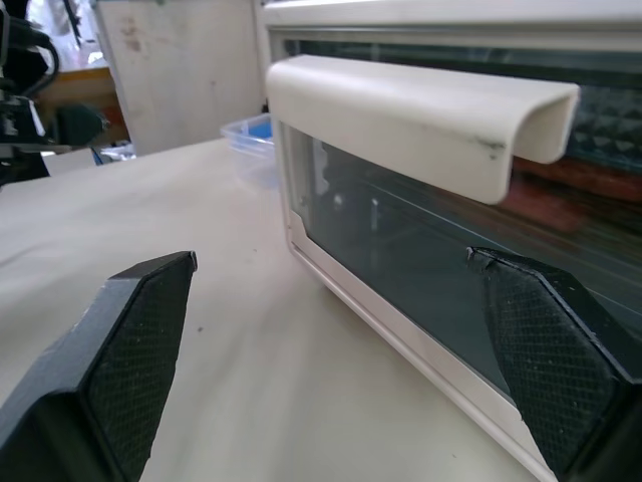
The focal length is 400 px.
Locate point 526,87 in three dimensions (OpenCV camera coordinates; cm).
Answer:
(5.2, -3.8, 9.8)

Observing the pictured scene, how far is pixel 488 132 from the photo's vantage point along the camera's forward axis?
0.317 feet

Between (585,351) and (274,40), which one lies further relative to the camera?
(274,40)

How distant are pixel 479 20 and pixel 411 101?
0.123 feet

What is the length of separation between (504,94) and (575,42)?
1.18 inches

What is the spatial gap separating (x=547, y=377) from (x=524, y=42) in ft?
0.32

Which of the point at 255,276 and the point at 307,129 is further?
the point at 255,276

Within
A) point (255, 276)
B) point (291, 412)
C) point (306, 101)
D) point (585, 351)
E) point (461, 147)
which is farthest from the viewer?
point (255, 276)

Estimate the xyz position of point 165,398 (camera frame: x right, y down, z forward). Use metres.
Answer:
(-0.030, 0.032, 0.079)

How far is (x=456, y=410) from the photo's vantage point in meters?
0.21

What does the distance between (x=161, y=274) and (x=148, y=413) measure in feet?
0.09

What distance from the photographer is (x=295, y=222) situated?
11.00 inches

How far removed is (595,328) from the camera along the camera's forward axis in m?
0.06

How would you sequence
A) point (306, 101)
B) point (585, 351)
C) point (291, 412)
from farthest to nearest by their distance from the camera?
point (291, 412) > point (306, 101) > point (585, 351)

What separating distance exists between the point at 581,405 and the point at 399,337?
0.520 ft

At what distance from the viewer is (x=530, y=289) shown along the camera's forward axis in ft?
0.25

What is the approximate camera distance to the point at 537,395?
0.07 metres

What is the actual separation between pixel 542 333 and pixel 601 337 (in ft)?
0.04

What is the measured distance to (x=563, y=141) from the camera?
0.10 meters

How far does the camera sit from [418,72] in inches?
5.03

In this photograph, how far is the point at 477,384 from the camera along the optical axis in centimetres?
17.6

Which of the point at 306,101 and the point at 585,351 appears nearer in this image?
the point at 585,351

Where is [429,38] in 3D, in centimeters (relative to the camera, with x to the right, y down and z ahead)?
(4.3, -7.5, 14.7)
